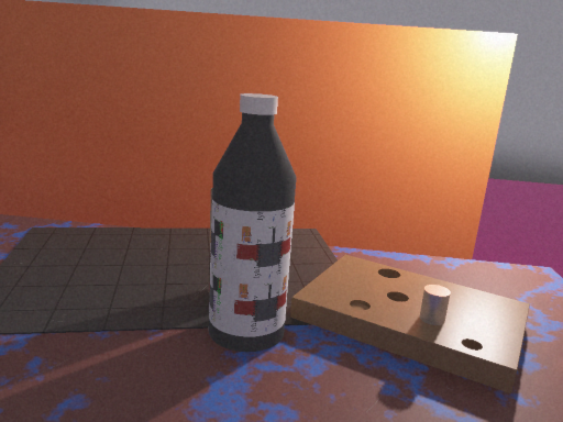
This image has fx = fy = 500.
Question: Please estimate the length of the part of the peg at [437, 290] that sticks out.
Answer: approx. 2.9 centimeters

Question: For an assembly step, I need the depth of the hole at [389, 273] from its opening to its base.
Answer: approx. 0.8 centimeters

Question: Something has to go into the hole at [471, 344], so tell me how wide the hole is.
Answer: approx. 1.8 centimeters

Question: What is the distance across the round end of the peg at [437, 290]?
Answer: approx. 2.3 centimeters

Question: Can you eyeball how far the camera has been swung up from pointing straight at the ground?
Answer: approx. 72 degrees

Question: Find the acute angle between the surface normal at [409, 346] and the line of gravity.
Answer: approx. 90 degrees

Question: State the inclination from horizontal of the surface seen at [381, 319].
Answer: approx. 1 degree

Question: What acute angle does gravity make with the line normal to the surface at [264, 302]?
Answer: approx. 90 degrees

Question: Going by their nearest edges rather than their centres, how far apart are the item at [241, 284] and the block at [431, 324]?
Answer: approx. 1.5 centimeters

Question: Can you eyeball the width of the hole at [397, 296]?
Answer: approx. 2.2 centimeters

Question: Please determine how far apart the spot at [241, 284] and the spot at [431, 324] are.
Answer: approx. 17.8 centimeters

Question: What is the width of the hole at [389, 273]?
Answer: approx. 2.5 centimeters

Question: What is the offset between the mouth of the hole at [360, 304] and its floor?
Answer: approx. 0.4 centimeters

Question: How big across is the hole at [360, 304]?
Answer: approx. 2.0 centimeters

